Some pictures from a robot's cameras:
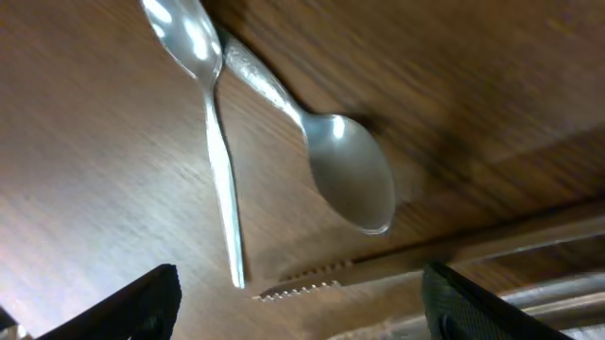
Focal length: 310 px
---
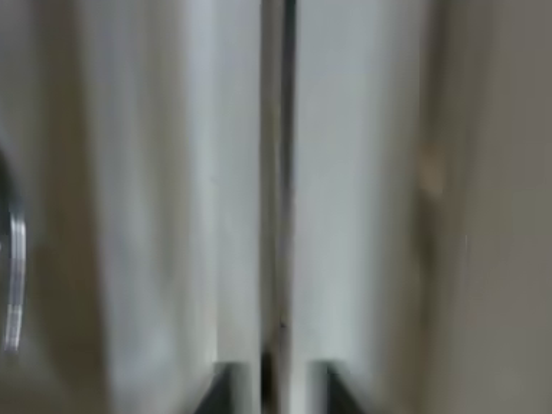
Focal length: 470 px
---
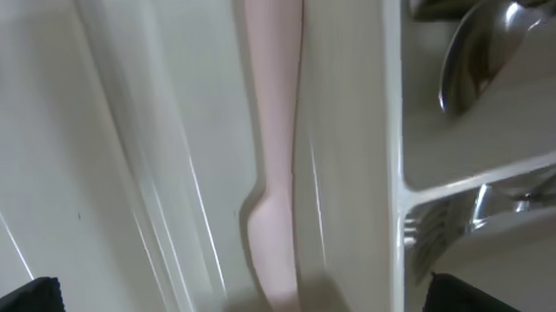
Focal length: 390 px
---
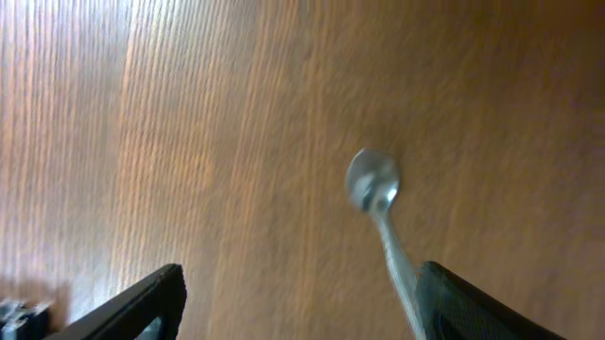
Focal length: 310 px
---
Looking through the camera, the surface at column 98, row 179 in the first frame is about 18 centimetres away.
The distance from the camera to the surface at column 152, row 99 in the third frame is 15 centimetres.
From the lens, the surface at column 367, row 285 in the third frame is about 17 centimetres away.
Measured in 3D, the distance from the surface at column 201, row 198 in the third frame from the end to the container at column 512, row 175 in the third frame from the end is 9 centimetres.
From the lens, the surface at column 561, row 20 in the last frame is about 16 centimetres away.
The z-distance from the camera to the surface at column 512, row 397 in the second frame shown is 16 centimetres.
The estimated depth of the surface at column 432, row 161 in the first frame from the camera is 10 centimetres.
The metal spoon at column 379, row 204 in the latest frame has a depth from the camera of 17 centimetres.
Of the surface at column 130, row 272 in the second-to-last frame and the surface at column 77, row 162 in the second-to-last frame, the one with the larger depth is the surface at column 130, row 272 in the second-to-last frame.
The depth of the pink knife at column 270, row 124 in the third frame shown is 16 centimetres.
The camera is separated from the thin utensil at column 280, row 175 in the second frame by 13 centimetres.
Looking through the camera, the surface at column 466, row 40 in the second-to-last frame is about 17 centimetres away.
